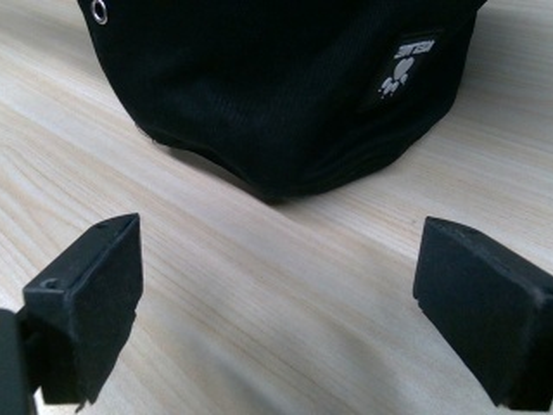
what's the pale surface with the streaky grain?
a light wood-look tabletop
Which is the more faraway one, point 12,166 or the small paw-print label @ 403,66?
Point 12,166
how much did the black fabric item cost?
can't tell from the photo
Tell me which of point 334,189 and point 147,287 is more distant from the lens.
Point 334,189
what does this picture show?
a black fabric item with a metal eyelet and a small label lies on a light wood-grain surface, with two dark gripper fingers in the foreground.
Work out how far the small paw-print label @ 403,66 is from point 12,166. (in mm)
184 mm
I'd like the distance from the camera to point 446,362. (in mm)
120 mm
